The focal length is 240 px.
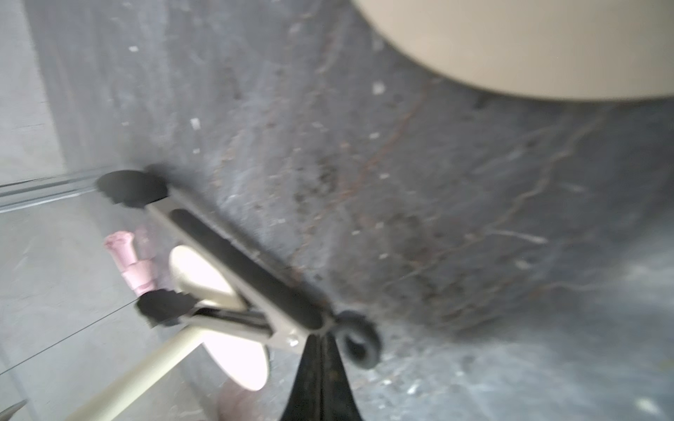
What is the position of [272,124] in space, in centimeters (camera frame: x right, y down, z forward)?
(-2.2, -3.4, 10.0)

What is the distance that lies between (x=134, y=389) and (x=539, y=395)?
225 mm

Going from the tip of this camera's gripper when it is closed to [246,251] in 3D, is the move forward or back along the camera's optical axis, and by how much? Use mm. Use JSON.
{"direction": "forward", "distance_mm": 52}

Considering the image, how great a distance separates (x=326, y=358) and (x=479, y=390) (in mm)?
57

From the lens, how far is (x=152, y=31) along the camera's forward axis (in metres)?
0.129

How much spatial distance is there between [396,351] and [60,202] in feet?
2.427

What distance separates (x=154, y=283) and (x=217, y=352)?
14.6 cm

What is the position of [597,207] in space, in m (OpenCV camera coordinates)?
(0.060, -0.001, 0.052)

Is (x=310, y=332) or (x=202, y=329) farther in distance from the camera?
(x=202, y=329)

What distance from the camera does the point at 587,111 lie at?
4.8cm

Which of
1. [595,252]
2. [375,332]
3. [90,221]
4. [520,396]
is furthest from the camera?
[90,221]

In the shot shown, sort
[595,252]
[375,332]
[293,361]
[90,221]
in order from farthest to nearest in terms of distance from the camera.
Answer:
1. [90,221]
2. [293,361]
3. [375,332]
4. [595,252]

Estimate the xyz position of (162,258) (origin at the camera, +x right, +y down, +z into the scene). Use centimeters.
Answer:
(-17.9, 4.9, 26.0)

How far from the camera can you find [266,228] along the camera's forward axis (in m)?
0.127

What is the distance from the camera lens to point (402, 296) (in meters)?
0.090

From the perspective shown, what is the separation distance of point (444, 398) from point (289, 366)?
105mm

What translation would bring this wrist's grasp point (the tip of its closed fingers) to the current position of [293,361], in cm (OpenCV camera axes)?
(-2.2, 4.4, 6.3)

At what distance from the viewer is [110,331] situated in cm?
47.7

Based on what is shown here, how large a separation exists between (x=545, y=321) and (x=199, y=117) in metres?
0.164

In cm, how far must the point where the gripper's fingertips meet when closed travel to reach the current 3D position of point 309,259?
3.5

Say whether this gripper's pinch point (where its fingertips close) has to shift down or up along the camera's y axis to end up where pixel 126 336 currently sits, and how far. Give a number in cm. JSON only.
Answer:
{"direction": "down", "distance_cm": 19.2}

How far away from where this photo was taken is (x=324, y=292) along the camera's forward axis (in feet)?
0.381

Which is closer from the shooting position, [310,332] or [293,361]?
[310,332]

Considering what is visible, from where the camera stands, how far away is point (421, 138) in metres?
0.068

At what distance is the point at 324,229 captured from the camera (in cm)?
10.2

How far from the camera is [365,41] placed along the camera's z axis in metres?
0.068

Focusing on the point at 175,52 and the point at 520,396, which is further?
the point at 175,52
